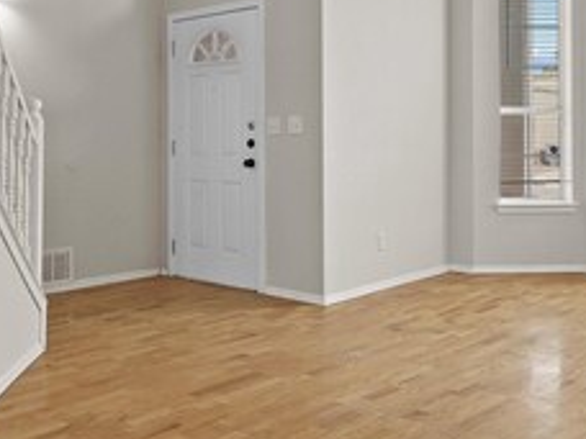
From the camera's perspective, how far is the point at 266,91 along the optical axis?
5.09 m

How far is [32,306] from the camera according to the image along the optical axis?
11.9 feet

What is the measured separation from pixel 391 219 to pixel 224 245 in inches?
48.1

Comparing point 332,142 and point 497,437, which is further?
point 332,142

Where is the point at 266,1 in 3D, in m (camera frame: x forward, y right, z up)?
(5.03, -0.19, 1.52)

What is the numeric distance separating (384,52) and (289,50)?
0.75m

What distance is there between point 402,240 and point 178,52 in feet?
7.26

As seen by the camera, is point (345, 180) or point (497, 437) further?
point (345, 180)

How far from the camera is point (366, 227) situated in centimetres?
523

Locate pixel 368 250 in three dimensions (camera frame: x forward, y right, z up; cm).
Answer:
(526, 51, -19)

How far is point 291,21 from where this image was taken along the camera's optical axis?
490 cm

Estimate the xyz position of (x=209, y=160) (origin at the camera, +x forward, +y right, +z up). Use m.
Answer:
(5.53, -0.63, 0.46)

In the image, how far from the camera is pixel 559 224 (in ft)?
19.7

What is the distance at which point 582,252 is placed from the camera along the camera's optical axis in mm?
6033

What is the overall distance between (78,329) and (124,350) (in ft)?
1.68

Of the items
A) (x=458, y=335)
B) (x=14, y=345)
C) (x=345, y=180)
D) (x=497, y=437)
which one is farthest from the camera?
(x=345, y=180)

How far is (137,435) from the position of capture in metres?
2.80

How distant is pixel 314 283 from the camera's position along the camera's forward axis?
4.95m

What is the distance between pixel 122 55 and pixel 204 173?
110 cm

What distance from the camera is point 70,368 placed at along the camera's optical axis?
3.53 metres

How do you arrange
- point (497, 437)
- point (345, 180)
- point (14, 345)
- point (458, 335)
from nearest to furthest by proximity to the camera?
point (497, 437) → point (14, 345) → point (458, 335) → point (345, 180)

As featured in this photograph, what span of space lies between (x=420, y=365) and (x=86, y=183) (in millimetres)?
2889

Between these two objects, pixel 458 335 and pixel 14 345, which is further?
pixel 458 335
